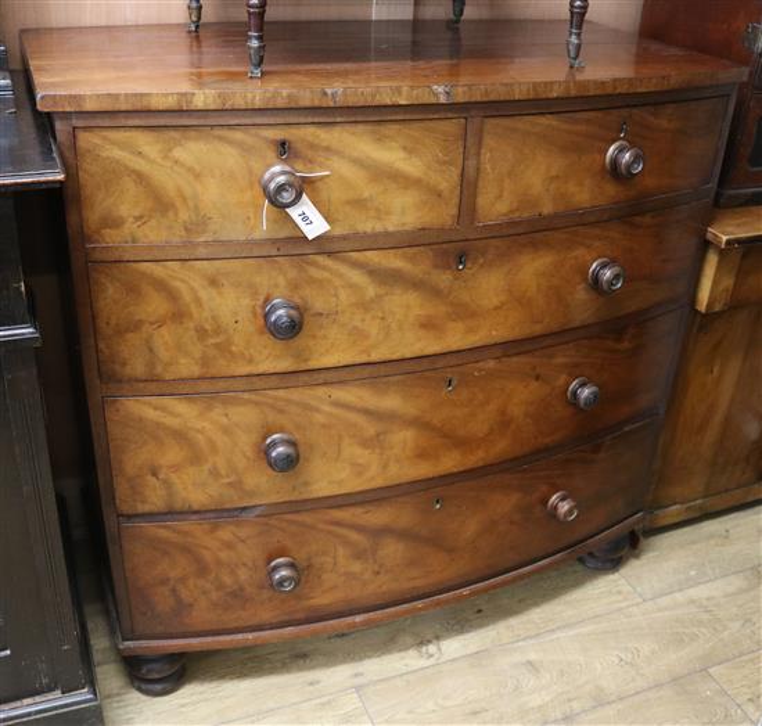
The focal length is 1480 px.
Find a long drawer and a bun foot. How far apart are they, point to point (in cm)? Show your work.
Long drawer: at (377, 301), depth ~ 228.0 cm
Bun foot: at (155, 672), depth ~ 256.9 cm
Offset across the image ~ 74.3 cm
Depth offset = 256.9 - 228.0 = 28.9 cm
Distance = sqrt(offset across the image**2 + depth offset**2) = sqrt(74.3**2 + 28.9**2) = 79.7 cm
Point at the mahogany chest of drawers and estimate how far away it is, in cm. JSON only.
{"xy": [380, 316], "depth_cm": 229.4}
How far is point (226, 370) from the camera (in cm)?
226.1
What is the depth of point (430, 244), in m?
2.272
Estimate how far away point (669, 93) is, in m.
2.370
